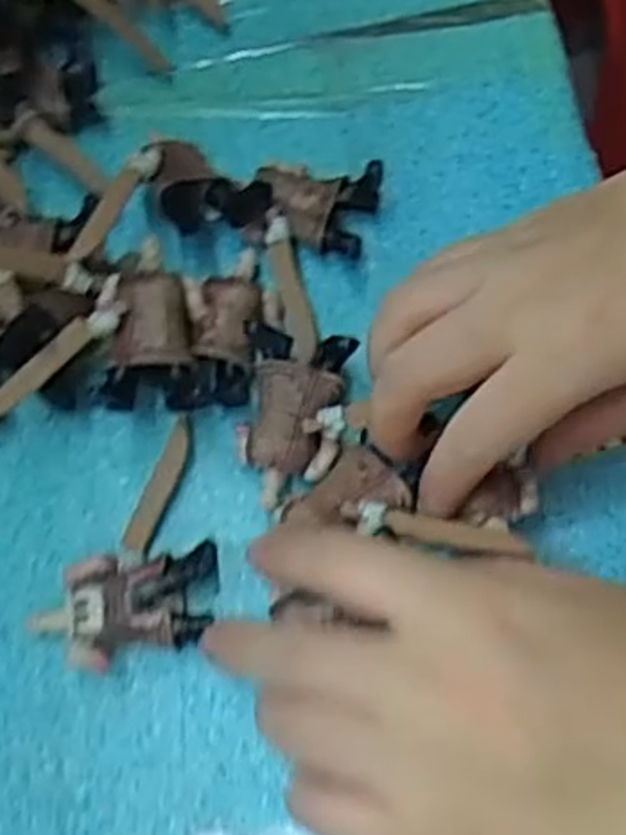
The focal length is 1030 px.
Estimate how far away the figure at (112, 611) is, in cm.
32.2
